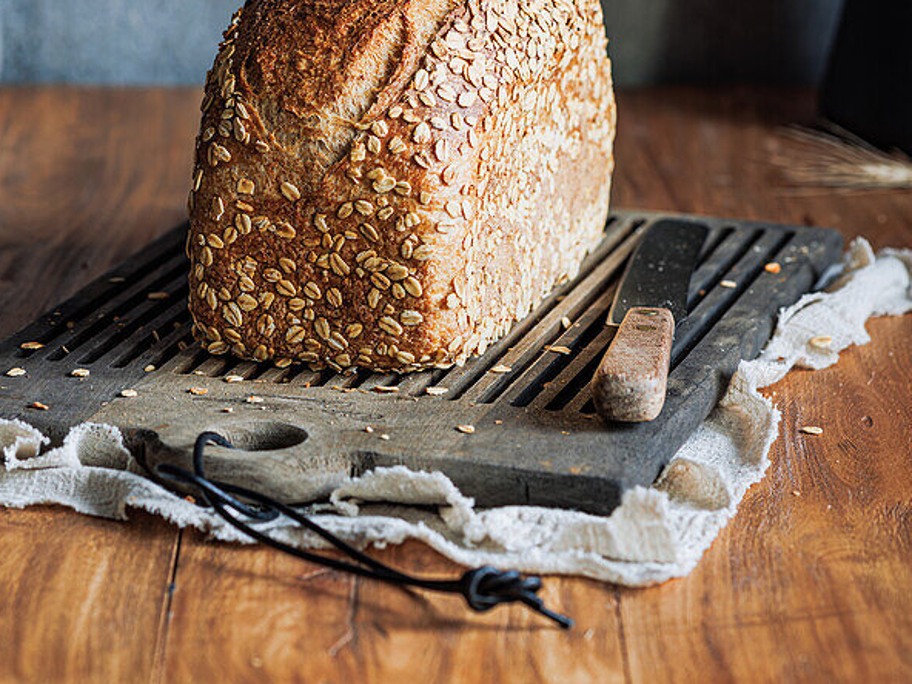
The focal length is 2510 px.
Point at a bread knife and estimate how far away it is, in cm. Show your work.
Position in the image: (647, 321)
Endpoints: (618, 419), (677, 216)
Size in pixels = sqrt((677 - 618)^2 + (419 - 216)^2) = 211 px
Actual size: about 8.3 cm
Depth = focal length * actual size / size in pixels = 2510 * 8.3 / 211 = 98.7 cm
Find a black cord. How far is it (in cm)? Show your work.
Position in the image: (358, 563)
Endpoints: (148, 470), (572, 627)
Size in pixels = sqrt((572 - 148)^2 + (627 - 470)^2) = 452 px
Actual size: about 15.6 cm
Depth = focal length * actual size / size in pixels = 2510 * 15.6 / 452 = 86.6 cm
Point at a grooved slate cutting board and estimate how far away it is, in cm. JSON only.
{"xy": [395, 409], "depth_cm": 95.1}
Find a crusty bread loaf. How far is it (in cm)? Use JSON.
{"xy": [399, 147], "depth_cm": 96.3}
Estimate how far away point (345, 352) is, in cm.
98.7
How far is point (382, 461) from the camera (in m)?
0.91
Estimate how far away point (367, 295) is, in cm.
97.7
